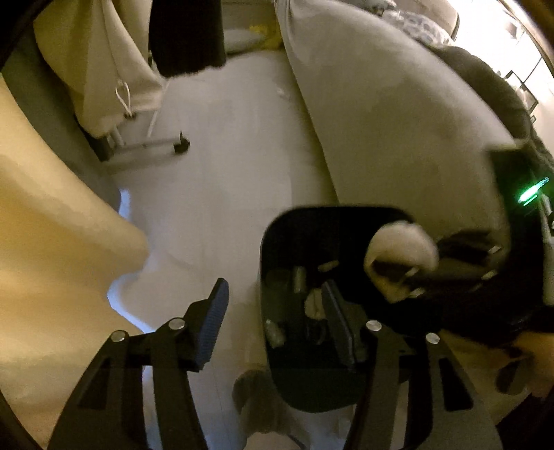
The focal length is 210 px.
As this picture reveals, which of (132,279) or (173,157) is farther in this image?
(173,157)

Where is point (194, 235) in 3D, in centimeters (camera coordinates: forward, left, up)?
(48.4, 19.4, -1.6)

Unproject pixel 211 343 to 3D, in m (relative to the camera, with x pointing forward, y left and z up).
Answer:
(0.080, 0.028, -0.050)

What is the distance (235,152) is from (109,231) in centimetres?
40.8

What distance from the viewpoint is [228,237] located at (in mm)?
496

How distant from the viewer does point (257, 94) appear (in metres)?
0.71

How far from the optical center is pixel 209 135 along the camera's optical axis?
1.957 ft

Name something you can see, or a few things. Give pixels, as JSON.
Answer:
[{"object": "black bin", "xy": [277, 263]}, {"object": "white paper wad", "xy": [402, 245]}]

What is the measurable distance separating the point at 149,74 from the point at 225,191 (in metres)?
0.36

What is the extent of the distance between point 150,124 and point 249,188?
40.0 centimetres

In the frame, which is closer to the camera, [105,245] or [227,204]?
[105,245]

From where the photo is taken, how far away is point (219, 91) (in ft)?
2.27

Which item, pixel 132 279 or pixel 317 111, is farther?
pixel 317 111

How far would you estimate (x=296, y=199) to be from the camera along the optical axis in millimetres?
556

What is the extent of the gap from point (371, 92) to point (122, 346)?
45.2cm

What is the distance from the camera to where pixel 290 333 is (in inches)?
15.71

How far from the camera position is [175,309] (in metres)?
0.42

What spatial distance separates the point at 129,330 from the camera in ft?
1.19
